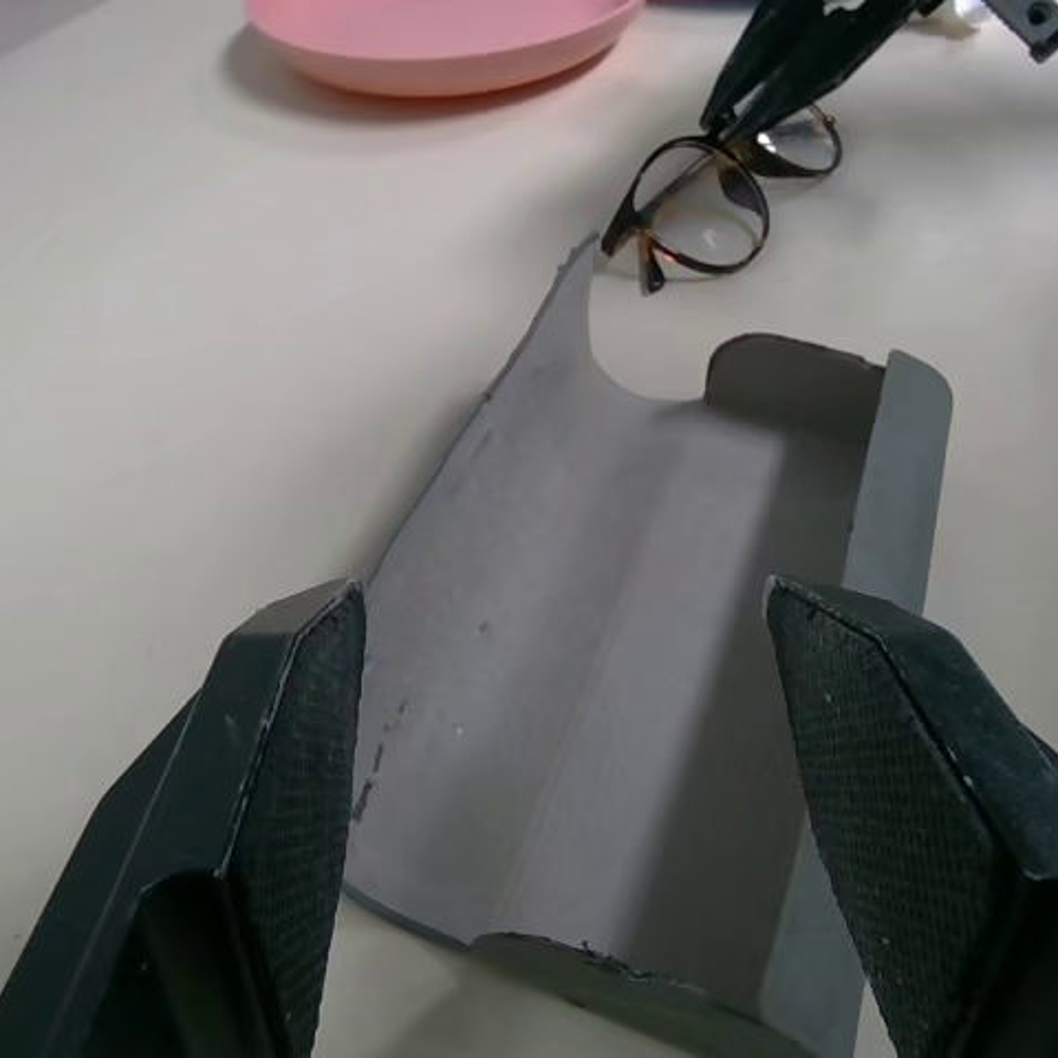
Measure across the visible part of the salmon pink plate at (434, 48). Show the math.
Physical size ≈ 13.5 cm
Opposite edges: (278, 48), (605, 48)
Size in pixels = 605 - 278 = 327 px
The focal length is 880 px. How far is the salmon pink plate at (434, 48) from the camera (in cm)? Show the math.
Distance = focal length * physical size / size in pixels = 880 * 13.5 / 327 = 36.3 cm
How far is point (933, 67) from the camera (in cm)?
34.5
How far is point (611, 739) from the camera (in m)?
0.17
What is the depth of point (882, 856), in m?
0.08
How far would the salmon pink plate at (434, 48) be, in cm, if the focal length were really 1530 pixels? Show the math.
Distance = focal length * physical size / size in pixels = 1530 * 13.5 / 327 = 63.2 cm
